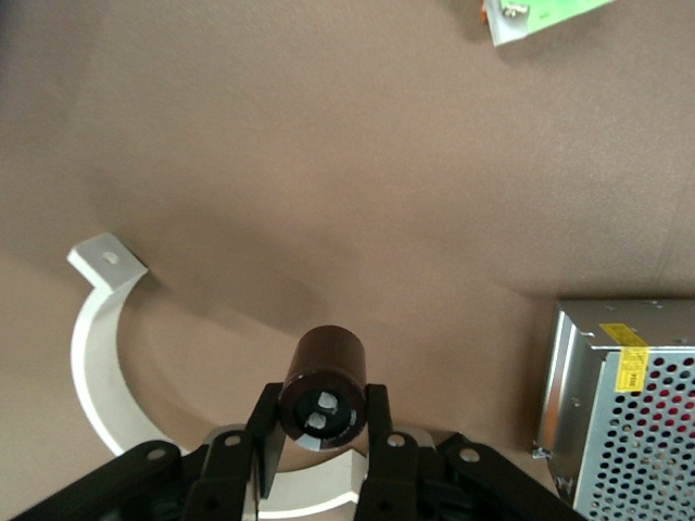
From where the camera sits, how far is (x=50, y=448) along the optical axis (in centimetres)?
26.0

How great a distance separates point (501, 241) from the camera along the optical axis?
7.31 inches

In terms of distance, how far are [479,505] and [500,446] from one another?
5.84 inches

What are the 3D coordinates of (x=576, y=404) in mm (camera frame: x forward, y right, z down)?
(187, 101, 62)

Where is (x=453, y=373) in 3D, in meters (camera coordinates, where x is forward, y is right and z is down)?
(0.215, 0.052, 0.056)

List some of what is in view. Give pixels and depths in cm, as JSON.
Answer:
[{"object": "capacitor", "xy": [323, 384], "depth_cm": 14.2}]

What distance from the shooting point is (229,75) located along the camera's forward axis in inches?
6.59

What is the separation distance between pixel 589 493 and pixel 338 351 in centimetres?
13.7

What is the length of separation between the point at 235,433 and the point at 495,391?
0.481 feet

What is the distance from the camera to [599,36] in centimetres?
15.1

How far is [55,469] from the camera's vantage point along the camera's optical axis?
0.877 feet

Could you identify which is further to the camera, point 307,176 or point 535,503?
point 307,176

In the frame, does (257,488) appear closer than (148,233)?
Yes

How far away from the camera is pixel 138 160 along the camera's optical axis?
0.18 meters

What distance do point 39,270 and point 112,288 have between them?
61mm

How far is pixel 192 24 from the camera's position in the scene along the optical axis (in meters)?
0.16

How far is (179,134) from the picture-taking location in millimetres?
178

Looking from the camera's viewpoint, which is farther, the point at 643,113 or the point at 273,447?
the point at 643,113
